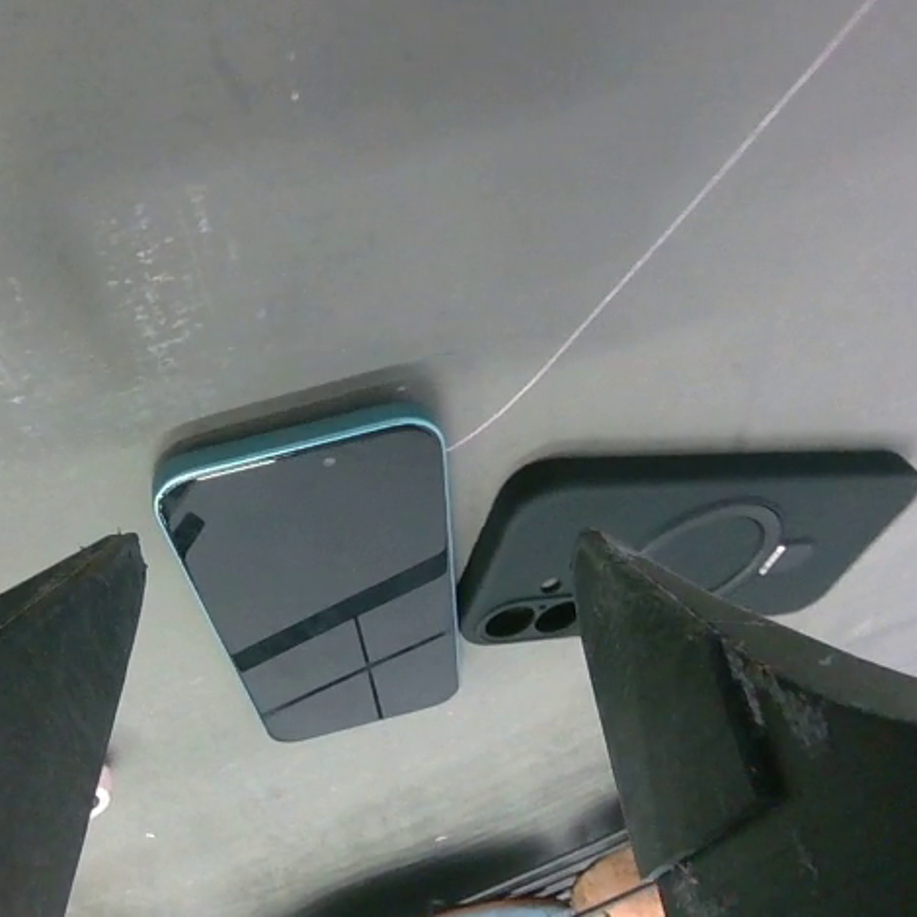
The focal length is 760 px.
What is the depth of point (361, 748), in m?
0.306
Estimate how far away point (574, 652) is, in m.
0.291
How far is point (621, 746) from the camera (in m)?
0.119
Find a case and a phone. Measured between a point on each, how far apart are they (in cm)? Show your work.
Case: pixel (689, 537), depth ~ 23.6 cm
Phone: pixel (309, 568), depth ~ 20.9 cm
Offset in the image plane ~ 11.7 cm
Depth offset = 23.6 - 20.9 = 2.7 cm
Total distance = sqrt(offset in the image plane**2 + depth offset**2) = sqrt(11.7**2 + 2.7**2) = 12.0 cm
